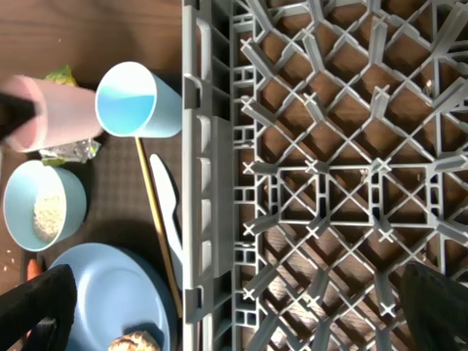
how far ahead along the gripper direction is the light blue cup located at column 137, row 101
A. 29.2 cm B. 43.2 cm
A
how far ahead along the gripper direction is the pink cup located at column 63, row 123
A. 26.9 cm B. 43.9 cm
A
Is the pink cup located at column 63, row 123 on the left or right of the gripper as seen in the photo?
A. left B. right
A
